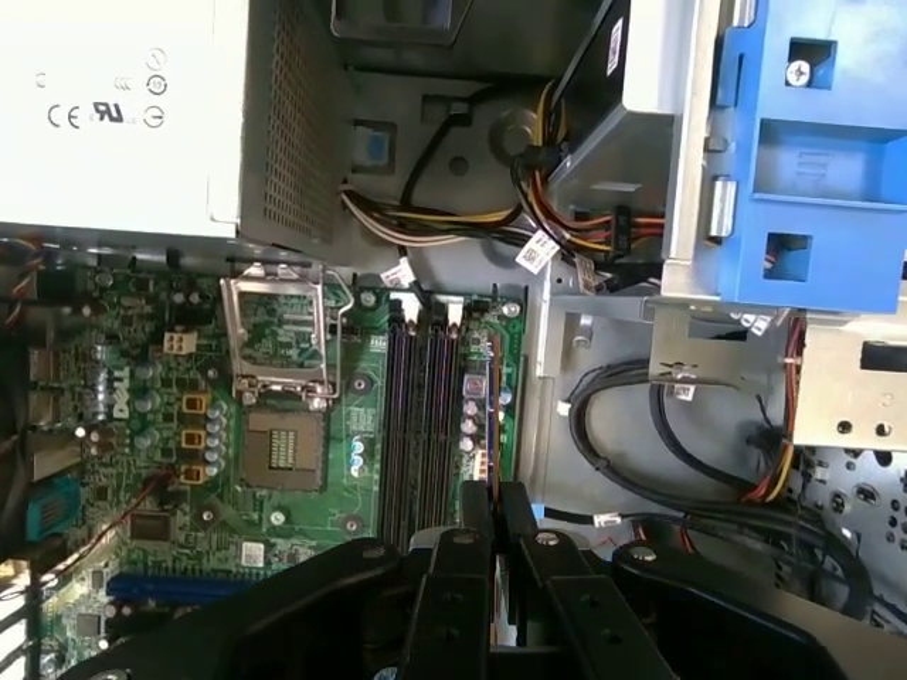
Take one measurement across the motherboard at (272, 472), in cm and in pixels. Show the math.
Physical span ≈ 23.2 cm
Edges: (54, 472), (512, 472)
Span in pixels = 512 - 54 = 458 px
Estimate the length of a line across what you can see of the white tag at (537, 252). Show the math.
Physical span ≈ 1.7 cm
Edges: (525, 267), (549, 238)
Span in pixels = √((549 - 525)² + (267 - 238)²) = 38 px
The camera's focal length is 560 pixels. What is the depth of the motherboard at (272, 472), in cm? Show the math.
Distance from the camera = focal length · physical span / span in pixels = 560 · 23.2 / 458 = 28.4 cm
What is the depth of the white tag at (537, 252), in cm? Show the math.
Distance from the camera = focal length · physical span / span in pixels = 560 · 1.7 / 38 = 25.1 cm
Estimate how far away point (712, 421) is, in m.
0.307
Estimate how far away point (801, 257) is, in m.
0.130
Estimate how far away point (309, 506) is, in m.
0.292
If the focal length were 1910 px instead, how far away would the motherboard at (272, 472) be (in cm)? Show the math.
Distance from the camera = focal length · physical span / span in pixels = 1910 · 23.2 / 458 = 96.8 cm
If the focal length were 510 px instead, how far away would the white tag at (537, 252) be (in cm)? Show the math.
Distance from the camera = focal length · physical span / span in pixels = 510 · 1.7 / 38 = 22.8 cm
